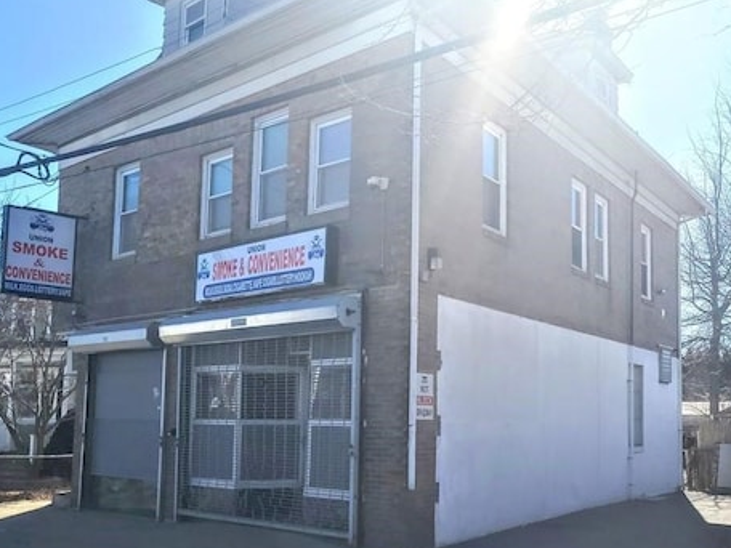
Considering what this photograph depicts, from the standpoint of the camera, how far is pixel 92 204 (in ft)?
55.1

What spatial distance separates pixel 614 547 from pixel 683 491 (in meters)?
9.95

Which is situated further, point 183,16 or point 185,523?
point 183,16

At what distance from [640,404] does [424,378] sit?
963cm

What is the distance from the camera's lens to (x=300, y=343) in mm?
12835

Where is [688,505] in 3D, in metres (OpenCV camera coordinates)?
(6.04, 4.33, 17.69)

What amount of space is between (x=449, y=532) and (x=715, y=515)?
6.63m

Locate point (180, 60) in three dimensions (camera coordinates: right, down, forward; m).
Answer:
(-2.87, -3.32, 14.46)

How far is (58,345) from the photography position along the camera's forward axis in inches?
879

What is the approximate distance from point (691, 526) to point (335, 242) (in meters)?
7.18

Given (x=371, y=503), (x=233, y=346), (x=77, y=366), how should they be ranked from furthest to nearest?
(x=77, y=366), (x=233, y=346), (x=371, y=503)

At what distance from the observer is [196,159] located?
14969 millimetres

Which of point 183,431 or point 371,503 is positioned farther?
point 183,431

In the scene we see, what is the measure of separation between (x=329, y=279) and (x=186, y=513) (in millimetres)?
4411

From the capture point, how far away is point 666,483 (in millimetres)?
20436

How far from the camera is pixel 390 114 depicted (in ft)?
38.8

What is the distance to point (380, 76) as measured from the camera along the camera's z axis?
39.2 ft

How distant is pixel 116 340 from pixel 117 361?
924mm

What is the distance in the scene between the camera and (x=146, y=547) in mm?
12062

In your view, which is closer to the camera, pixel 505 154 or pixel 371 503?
pixel 371 503

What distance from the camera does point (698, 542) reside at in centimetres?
1269

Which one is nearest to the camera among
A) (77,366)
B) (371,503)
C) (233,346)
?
(371,503)

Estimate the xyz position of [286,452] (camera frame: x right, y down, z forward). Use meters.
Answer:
(-1.09, 2.46, 12.93)
